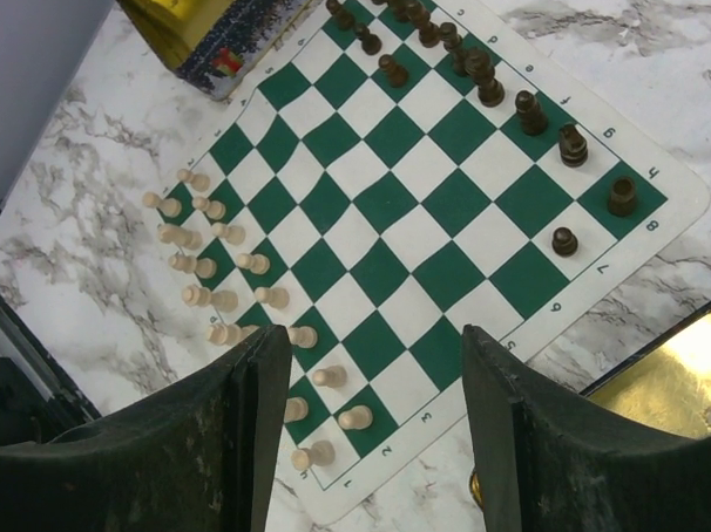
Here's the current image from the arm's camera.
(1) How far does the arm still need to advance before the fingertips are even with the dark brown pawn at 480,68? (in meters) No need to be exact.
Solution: 0.22 m
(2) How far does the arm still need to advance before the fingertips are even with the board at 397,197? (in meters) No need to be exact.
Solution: 0.20 m
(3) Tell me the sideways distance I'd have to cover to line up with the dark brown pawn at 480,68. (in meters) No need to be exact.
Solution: 0.06 m to the right
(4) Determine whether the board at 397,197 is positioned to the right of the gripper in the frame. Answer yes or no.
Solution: Yes
